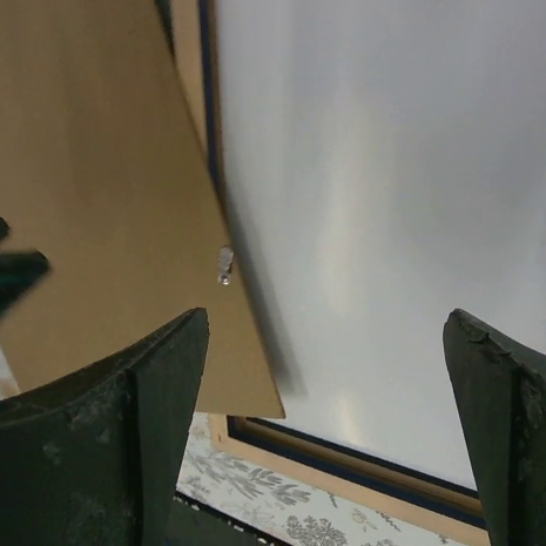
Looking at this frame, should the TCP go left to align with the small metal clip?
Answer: Yes
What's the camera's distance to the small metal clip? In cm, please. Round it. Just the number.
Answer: 25
